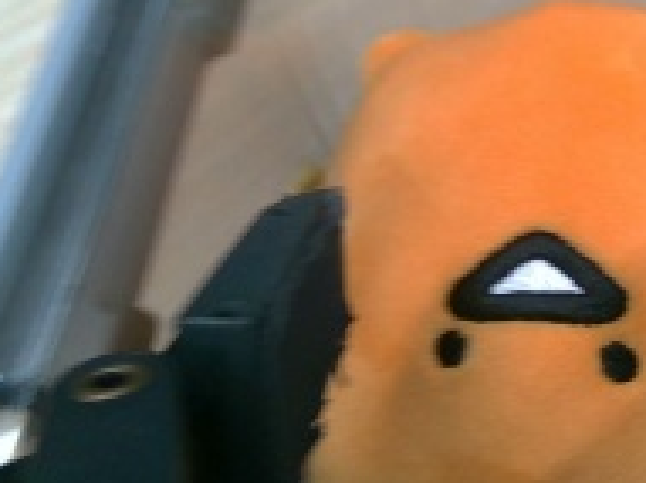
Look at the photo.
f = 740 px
**Question:** how far is the point at (319, 75) from the orange plush toy at (573, 312) in real life
Tell me briefly.
**Answer:** Around 7 in.

